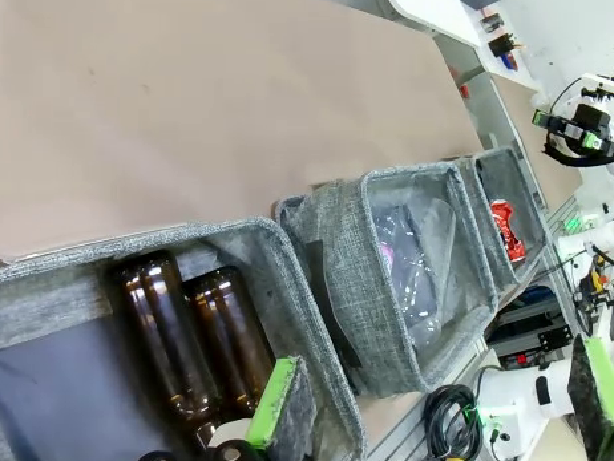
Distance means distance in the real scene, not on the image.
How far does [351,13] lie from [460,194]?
1.275 ft

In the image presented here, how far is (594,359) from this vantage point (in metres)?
0.108

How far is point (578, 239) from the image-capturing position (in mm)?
1772

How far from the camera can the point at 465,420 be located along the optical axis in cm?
83.3

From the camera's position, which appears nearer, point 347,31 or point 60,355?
point 60,355

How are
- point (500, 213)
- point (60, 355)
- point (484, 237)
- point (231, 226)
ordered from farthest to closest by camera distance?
1. point (500, 213)
2. point (484, 237)
3. point (231, 226)
4. point (60, 355)

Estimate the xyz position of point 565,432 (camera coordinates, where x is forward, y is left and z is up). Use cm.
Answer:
(108.6, -68.5, -54.9)

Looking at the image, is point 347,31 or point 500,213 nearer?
point 347,31

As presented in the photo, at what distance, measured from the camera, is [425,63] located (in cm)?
96.2

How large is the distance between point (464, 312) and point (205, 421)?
0.436 metres

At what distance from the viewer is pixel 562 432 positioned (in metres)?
1.082

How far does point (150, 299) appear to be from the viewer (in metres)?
0.301

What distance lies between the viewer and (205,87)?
0.482 meters

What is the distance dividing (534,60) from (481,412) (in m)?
2.829

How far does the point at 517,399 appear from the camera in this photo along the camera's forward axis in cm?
82.8

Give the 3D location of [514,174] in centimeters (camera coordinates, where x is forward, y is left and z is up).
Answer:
(90.9, -42.0, 11.4)

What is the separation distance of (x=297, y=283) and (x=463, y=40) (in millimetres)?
1150

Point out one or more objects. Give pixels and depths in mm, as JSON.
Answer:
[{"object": "Bottle basket", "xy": [87, 344], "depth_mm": 308}, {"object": "brown bottles", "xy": [200, 338], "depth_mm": 325}]
